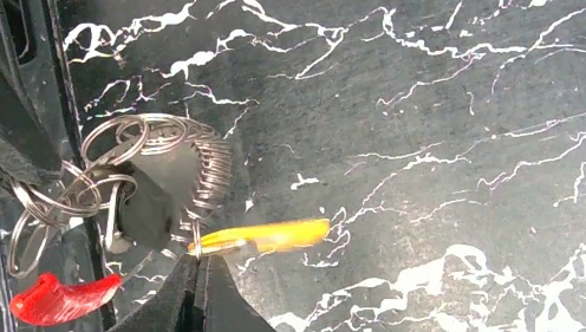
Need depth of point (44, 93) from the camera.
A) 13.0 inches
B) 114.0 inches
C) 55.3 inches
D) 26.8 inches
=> A
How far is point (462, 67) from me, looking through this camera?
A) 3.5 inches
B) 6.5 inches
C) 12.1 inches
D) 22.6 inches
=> C
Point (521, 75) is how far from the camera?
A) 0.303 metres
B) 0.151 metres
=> A
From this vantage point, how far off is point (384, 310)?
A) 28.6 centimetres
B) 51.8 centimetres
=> A
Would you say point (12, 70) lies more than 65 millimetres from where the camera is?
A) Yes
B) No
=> A
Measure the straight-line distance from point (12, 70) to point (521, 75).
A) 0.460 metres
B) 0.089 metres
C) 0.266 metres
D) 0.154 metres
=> C
